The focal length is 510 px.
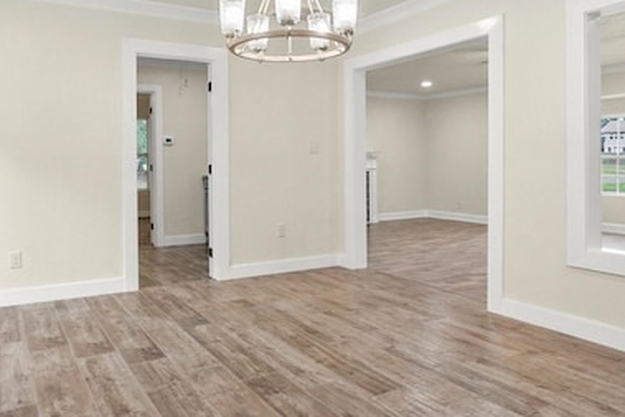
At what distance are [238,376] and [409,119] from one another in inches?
334

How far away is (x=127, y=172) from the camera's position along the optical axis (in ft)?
13.9

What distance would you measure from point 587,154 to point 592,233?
500mm

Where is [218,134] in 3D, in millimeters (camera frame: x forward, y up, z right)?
(4689, 707, -900)

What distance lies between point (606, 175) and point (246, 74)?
21.9 feet

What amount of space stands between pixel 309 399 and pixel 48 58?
3310mm

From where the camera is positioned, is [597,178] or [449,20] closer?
[597,178]

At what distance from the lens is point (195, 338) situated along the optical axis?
3224 mm

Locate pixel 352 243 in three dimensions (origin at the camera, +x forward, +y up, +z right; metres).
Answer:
(5.39, -0.35, 0.40)

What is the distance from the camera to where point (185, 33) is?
4.47 metres

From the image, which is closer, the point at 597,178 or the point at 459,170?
the point at 597,178

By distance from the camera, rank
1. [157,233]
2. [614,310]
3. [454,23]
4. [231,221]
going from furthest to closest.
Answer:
[157,233]
[231,221]
[454,23]
[614,310]

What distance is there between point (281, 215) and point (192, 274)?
108 centimetres

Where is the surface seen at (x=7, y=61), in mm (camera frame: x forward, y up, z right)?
(3702, 1147, -2389)

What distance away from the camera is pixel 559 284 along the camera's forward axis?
351 cm

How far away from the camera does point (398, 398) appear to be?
2482 mm

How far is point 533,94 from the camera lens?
358 centimetres

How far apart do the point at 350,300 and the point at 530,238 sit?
4.66 feet

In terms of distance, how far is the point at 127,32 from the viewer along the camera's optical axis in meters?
4.19

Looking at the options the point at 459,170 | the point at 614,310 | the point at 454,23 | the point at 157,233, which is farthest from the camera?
the point at 459,170

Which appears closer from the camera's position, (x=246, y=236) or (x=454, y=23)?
(x=454, y=23)

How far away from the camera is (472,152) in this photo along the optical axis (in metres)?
9.71

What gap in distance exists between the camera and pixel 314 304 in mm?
4068
